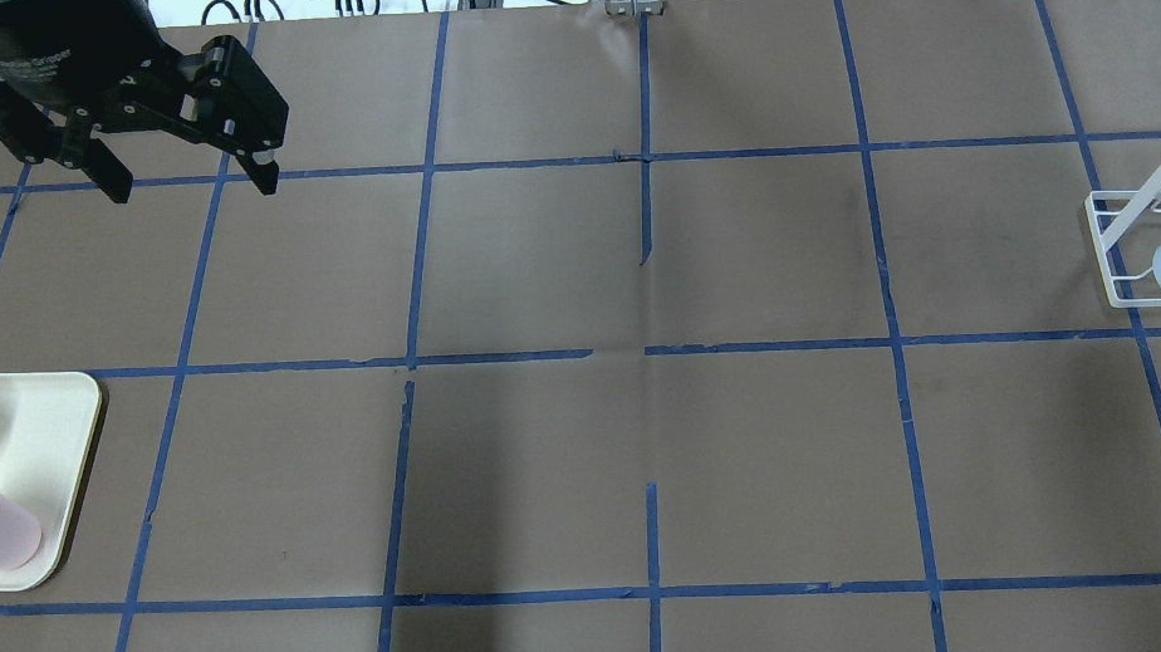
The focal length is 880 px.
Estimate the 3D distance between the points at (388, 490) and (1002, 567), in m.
0.56
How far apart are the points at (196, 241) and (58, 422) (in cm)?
23.4
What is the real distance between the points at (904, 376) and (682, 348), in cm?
21.8
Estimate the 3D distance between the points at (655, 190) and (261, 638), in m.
0.59
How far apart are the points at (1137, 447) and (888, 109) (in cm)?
44.2
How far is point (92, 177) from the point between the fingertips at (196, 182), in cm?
5.4
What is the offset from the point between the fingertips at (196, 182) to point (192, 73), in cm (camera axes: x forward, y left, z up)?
-9.3, -4.4, 3.6
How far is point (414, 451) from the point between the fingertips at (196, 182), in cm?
37.8
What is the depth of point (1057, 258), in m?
0.90
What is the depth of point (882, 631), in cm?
76.7
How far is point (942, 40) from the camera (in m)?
1.03
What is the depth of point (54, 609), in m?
0.81
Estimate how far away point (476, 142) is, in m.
1.00
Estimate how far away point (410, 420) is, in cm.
86.6
